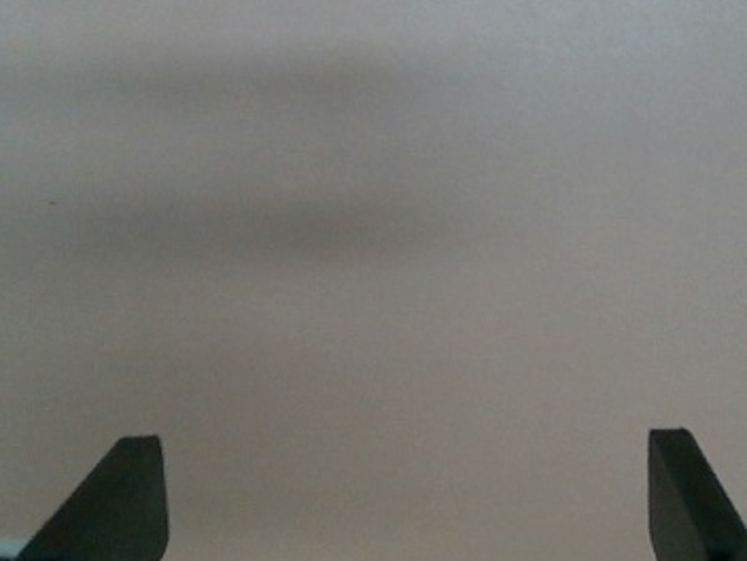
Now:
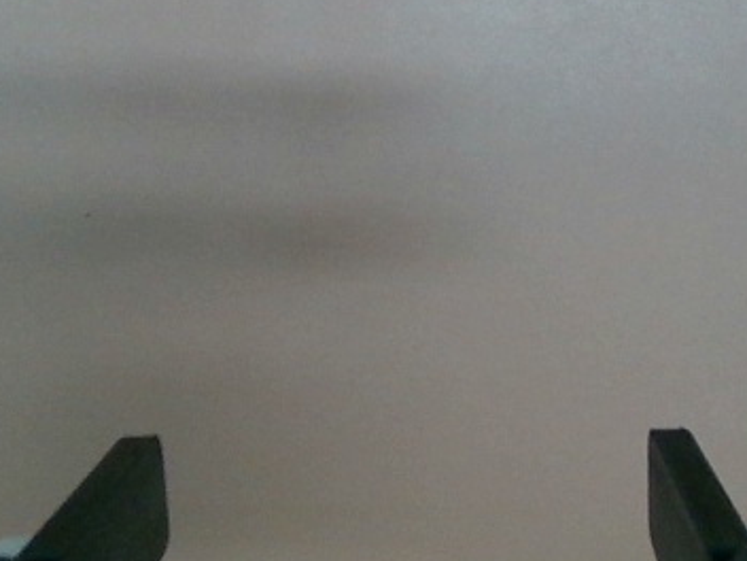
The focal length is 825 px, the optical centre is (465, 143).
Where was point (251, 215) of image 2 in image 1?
[219, 198]
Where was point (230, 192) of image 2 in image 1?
[197, 175]
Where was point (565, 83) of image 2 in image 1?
[537, 52]
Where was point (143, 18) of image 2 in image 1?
out of view
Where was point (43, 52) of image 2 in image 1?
out of view
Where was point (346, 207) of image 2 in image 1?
[317, 186]
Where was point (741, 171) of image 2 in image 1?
[722, 137]
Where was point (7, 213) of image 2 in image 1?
out of view
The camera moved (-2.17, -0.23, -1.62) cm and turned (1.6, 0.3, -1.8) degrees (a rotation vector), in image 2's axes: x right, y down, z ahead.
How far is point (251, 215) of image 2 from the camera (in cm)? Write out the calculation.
In image 1: (219, 198)
Lens distortion: small
With the camera's turn undone = (219, 198) rotated by (-1.6, -0.3, 1.8) degrees = (212, 213)
Disparity in x = 212 - 251 = -39 px
Pixels from centre = 212 - 465 = -253 px
Depth = (focal length · move right - pixels from centre · move ahead) / disparity = (825 · (-2.17) - (-253) · (-1.62)) / (-39) = (-1790.25 - 409.86) / (-39) = -2200.11 / (-39) = 56.4 cm
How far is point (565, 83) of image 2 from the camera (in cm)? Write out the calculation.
In image 1: (537, 52)
Lens distortion: small
With the camera's turn undone = (537, 52) rotated by (-1.6, -0.3, 1.8) degrees = (535, 78)
Disparity in x = 535 - 565 = -30 px
Pixels from centre = 535 - 465 = 70 px
Depth = (focal length · move right - pixels from centre · move ahead) / disparity = (825 · (-2.17) - 70 · (-1.62)) / (-30) = (-1790.25 - (-113.4)) / (-30) = -1676.85 / (-30) = 55.9 cm
